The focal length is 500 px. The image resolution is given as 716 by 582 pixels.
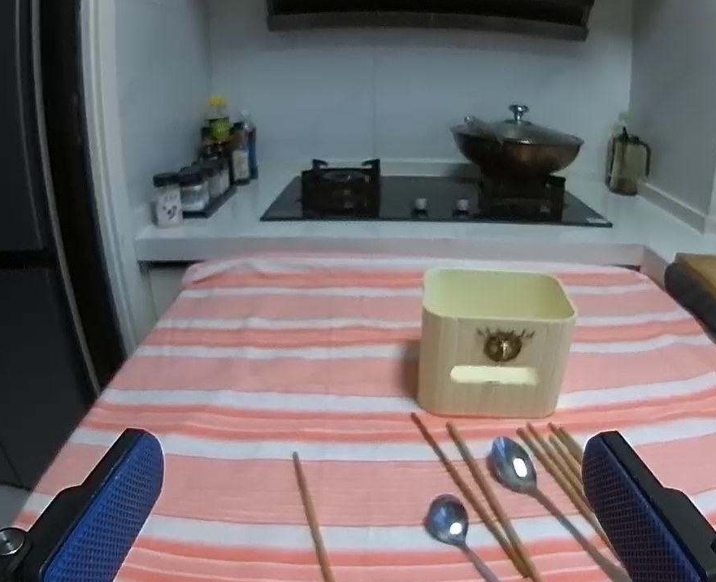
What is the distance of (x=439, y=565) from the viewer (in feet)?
1.156

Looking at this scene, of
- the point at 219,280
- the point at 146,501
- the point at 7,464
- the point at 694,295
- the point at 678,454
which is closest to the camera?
the point at 146,501

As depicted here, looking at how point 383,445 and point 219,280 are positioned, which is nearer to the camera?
point 383,445

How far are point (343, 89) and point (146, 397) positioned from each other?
1.077 meters

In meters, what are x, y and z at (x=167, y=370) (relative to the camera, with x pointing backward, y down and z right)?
(-0.611, 0.102, -0.247)

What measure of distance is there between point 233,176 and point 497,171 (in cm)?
69.3

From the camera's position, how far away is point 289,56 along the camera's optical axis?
131.3 cm

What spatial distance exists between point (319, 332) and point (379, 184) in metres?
0.681

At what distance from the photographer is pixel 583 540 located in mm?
359

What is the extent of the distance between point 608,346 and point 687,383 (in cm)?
13.1

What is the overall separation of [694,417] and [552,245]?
469mm

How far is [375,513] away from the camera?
0.407 m

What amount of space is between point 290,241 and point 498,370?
0.525m

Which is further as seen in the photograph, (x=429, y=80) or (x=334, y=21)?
(x=429, y=80)

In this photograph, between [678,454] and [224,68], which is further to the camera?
[224,68]

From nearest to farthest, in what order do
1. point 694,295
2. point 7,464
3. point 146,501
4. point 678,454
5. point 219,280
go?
1. point 146,501
2. point 678,454
3. point 694,295
4. point 219,280
5. point 7,464

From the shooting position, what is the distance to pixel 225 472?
45.2cm

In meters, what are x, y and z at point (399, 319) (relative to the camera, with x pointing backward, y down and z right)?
(-0.731, 0.042, 0.060)

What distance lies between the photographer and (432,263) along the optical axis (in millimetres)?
884

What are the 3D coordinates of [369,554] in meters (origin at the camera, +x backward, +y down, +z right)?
(-0.366, 0.213, 0.008)

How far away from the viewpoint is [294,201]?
1.128 metres

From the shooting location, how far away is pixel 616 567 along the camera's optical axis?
32.6 cm

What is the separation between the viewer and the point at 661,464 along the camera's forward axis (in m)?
0.428
